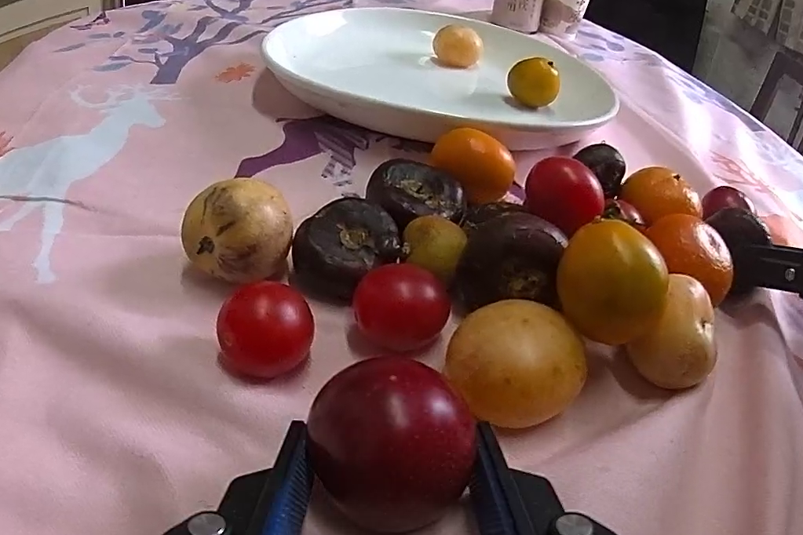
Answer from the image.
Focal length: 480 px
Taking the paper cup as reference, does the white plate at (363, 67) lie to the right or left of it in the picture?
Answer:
left
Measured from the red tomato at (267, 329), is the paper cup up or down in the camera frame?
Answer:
up
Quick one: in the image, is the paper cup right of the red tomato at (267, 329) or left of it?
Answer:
right
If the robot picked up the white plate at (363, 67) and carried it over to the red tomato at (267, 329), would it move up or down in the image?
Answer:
down
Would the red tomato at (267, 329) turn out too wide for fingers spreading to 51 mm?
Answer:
no
